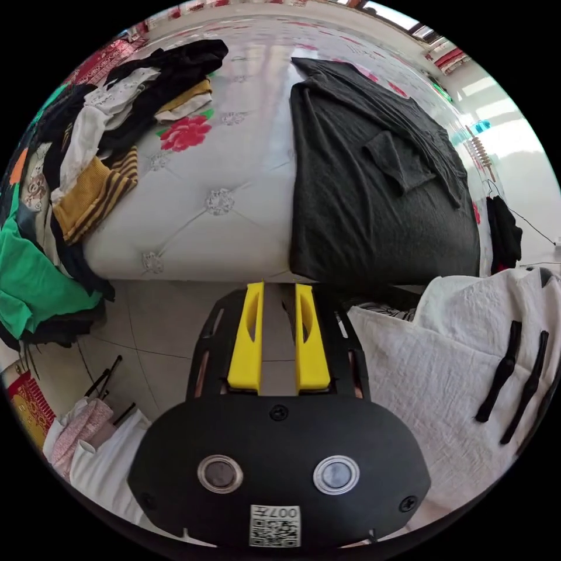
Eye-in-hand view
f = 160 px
Identify whichever of point (x=343, y=414) and point (x=217, y=271) lies farther from the camera. Point (x=217, y=271)
is point (x=144, y=252) behind point (x=383, y=266) depth-wise
Reply YES or NO. NO
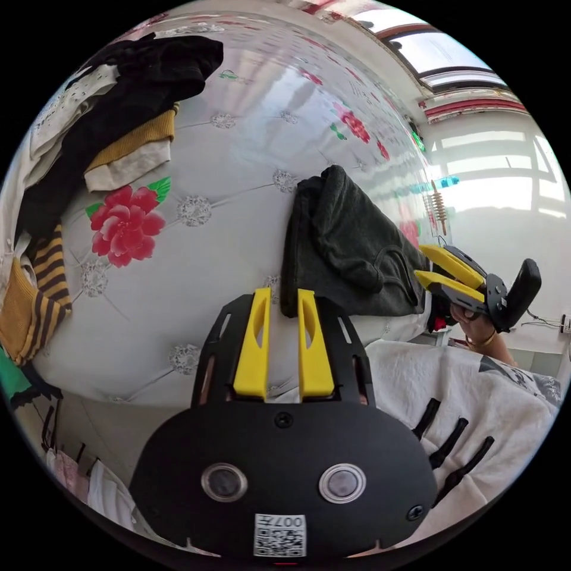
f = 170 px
Identify whichever of point (x=215, y=374) and point (x=163, y=405) lies farther from the camera. Point (x=163, y=405)
is point (x=222, y=368) behind point (x=435, y=323) depth-wise
Reply YES or NO. NO
